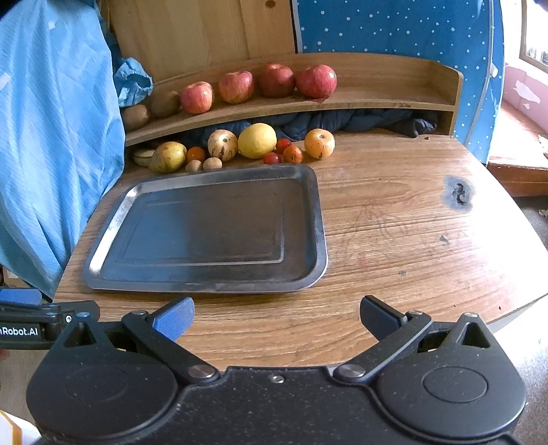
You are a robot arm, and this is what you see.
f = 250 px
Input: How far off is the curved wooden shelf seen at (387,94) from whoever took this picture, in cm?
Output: 39.0 centimeters
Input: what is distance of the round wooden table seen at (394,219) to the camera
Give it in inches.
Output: 11.2 inches
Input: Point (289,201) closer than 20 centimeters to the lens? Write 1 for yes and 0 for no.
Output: 0
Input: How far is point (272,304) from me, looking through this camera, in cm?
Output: 23.4 centimeters
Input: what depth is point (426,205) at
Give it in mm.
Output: 295 millimeters
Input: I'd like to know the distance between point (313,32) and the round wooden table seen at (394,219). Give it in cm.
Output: 37.6 centimeters
